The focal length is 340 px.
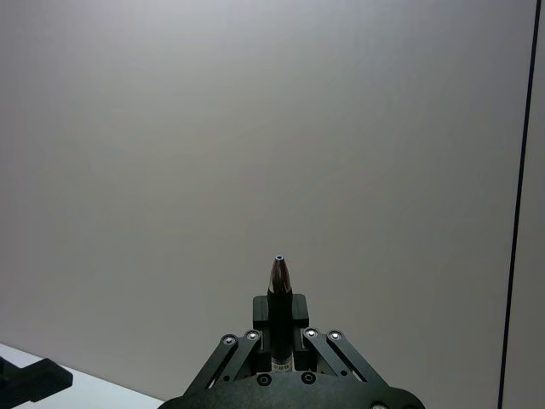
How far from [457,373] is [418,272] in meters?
0.12

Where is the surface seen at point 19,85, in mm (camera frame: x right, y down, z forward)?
(-492, -233, 649)

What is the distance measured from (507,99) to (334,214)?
0.754ft

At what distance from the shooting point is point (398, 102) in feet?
1.33

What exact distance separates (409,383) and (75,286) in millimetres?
573

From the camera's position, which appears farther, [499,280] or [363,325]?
[363,325]

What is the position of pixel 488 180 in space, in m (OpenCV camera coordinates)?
(0.242, -0.027, 0.370)

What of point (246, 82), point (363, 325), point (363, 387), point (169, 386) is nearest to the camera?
point (363, 387)

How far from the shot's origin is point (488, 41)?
1.198ft

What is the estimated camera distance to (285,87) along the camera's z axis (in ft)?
1.50

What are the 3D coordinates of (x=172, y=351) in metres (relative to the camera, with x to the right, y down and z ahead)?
(-0.161, 0.241, 0.547)

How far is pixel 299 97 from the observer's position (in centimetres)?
45.2

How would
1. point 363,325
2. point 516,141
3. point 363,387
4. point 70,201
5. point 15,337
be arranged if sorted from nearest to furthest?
point 363,387
point 516,141
point 363,325
point 70,201
point 15,337

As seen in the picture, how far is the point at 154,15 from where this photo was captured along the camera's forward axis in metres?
0.53

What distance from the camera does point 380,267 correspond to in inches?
16.51

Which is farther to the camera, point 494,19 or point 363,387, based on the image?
point 494,19

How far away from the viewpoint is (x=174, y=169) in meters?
0.53

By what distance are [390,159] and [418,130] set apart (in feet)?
0.15

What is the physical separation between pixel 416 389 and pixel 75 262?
0.59 meters

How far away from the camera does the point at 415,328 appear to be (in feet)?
1.33

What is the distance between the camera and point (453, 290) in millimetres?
388

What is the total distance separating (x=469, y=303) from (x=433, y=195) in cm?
13.0

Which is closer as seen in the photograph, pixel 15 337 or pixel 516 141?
pixel 516 141
